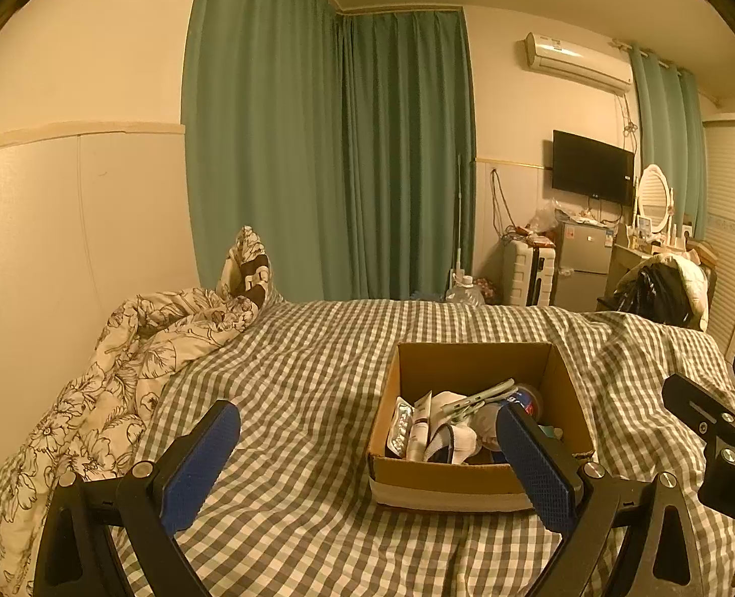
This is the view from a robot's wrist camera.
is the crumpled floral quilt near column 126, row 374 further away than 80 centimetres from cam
No
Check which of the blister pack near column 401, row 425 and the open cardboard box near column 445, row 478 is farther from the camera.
blister pack
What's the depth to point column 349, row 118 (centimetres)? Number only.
203.4
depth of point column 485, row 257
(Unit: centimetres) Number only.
220.2
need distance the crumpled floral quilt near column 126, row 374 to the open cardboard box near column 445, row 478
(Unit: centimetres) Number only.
51.9
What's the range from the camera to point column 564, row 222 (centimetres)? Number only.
162.4
